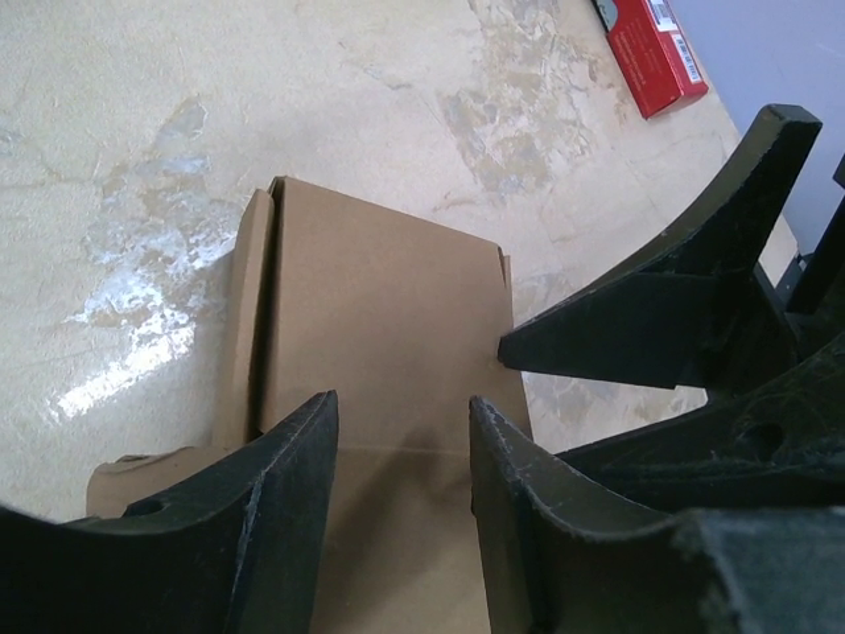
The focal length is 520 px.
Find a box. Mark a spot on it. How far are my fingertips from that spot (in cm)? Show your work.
Where the fingertips would meet: pixel (402, 406), depth ≈ 14.8 cm
Box: pixel (650, 46), depth ≈ 43.2 cm
Forward = object depth - fingertip depth = 43.2 - 14.8 = 28.4 cm
Right of the fingertips ≈ 19.4 cm
Down from the fingertips ≈ -25.7 cm
Distance = sqrt(forward^2 + right^2 + down^2) = sqrt(28.4^2 + 19.4^2 + (-25.7)^2) = 42.9 cm
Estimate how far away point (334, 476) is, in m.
0.149
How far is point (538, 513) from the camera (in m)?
0.070
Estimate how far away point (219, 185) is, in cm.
23.8
